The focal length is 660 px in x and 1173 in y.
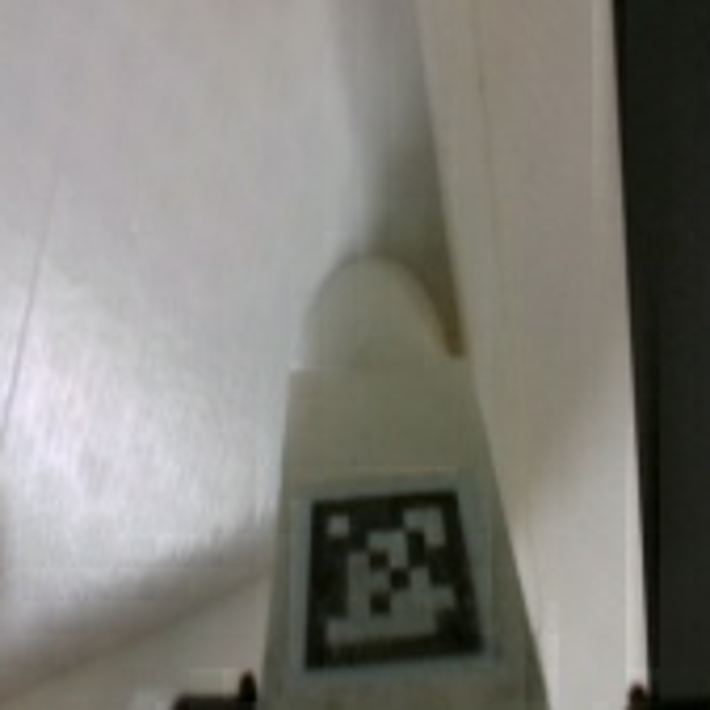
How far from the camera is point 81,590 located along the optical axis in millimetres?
148

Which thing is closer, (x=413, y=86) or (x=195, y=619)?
(x=413, y=86)

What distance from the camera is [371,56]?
0.12 metres

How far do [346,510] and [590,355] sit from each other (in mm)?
52

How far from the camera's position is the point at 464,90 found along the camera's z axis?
10.0cm

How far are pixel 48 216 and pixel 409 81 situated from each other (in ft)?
0.23

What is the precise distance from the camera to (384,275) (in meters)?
0.13

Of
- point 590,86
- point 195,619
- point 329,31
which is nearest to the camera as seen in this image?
point 590,86

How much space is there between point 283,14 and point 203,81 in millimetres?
16

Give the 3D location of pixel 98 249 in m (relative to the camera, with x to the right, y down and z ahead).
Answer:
(-0.049, -0.011, 0.133)

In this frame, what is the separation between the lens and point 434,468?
8.2 centimetres

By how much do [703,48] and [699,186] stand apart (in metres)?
0.02

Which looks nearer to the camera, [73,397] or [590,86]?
[590,86]

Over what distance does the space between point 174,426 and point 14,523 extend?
3.7cm

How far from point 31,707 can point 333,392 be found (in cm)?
9.5

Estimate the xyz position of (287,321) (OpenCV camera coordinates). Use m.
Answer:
(-0.014, -0.004, 0.136)

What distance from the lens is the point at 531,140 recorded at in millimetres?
102

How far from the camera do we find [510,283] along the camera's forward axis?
0.353ft

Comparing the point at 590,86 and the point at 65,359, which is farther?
the point at 65,359

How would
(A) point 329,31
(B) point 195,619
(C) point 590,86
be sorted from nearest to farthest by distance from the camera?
(C) point 590,86 < (A) point 329,31 < (B) point 195,619

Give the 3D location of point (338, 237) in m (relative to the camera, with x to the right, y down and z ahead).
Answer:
(-0.003, -0.013, 0.132)

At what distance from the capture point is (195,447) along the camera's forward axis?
14.2 centimetres

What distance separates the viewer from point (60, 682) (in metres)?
0.15
